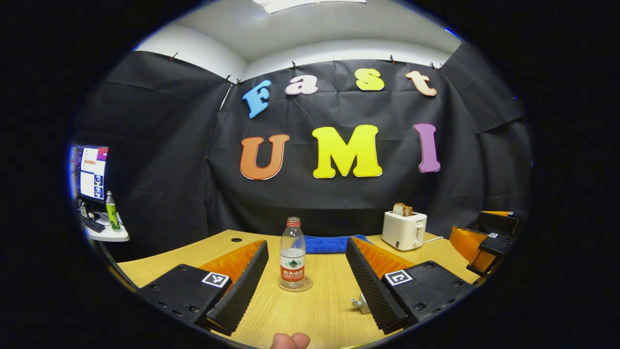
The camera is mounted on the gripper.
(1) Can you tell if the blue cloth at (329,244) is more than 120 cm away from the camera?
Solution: no
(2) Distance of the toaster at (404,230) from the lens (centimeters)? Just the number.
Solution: 42.8
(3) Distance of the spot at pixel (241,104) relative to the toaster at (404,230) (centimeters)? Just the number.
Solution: 122.0
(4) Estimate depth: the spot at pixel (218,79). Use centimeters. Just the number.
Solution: 84.3
